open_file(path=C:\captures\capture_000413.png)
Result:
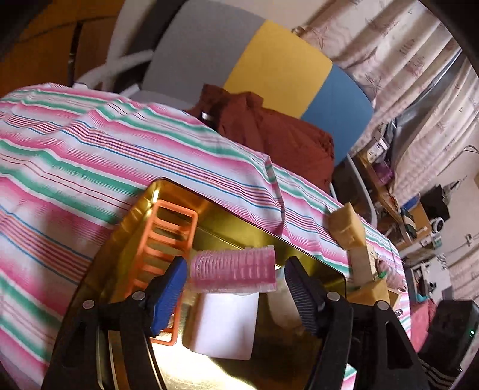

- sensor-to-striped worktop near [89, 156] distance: 185 mm.
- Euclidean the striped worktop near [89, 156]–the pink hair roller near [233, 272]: 236 mm.
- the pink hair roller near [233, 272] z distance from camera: 124 mm.
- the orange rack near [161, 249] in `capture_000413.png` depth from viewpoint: 174 mm.
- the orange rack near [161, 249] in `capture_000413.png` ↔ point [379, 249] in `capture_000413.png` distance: 636 mm.
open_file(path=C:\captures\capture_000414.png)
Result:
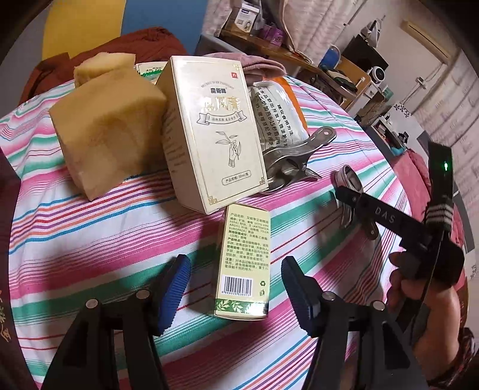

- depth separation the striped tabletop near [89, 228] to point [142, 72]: 40 mm.
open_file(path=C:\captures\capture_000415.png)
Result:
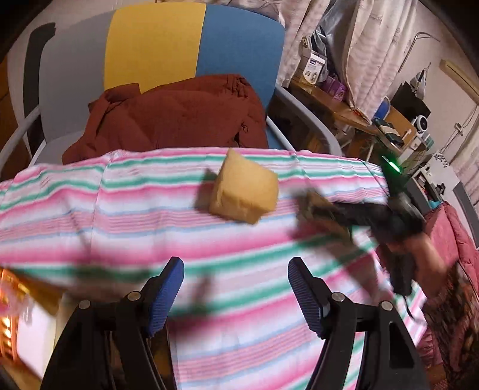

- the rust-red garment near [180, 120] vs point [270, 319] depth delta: 253 mm.
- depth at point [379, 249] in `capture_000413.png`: 471 mm.
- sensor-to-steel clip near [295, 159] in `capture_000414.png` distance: 154 mm.
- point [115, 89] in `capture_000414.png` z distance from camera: 75 mm.
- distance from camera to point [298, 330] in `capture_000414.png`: 117 mm.
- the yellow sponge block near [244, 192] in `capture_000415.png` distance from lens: 203 mm.
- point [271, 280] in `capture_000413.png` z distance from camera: 117 mm.
